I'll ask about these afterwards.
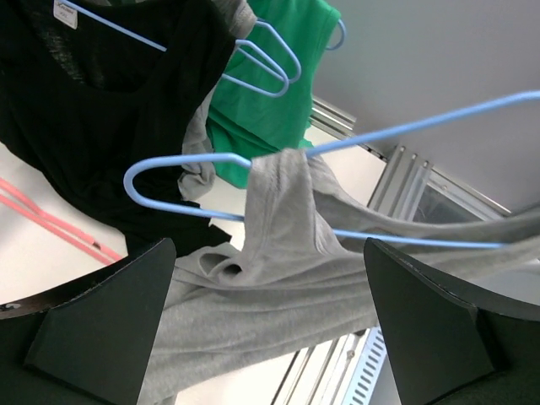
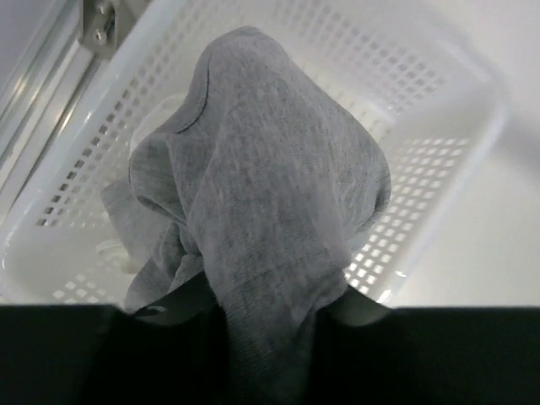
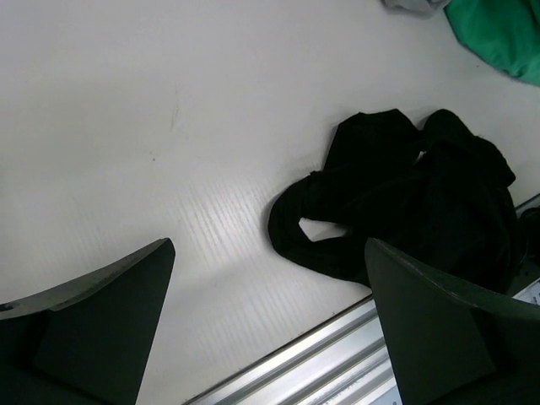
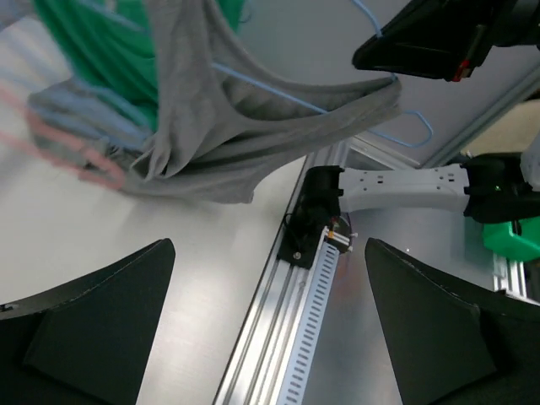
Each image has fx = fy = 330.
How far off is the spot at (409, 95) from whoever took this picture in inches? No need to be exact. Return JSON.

{"answer_in": 28}

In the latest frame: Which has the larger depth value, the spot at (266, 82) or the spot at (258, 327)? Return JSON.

{"answer": "spot at (258, 327)"}

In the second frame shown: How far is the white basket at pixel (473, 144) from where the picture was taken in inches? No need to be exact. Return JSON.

{"answer_in": 10}

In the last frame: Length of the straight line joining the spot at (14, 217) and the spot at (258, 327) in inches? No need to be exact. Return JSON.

{"answer_in": 17}

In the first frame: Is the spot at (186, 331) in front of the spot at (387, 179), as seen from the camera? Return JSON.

{"answer": true}

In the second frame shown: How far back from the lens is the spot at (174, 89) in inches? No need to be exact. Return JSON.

{"answer_in": 11}

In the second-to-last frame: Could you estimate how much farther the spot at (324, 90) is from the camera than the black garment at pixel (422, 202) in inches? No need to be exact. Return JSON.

{"answer_in": 2}

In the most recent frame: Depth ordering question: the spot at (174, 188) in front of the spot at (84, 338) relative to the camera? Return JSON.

{"answer": false}

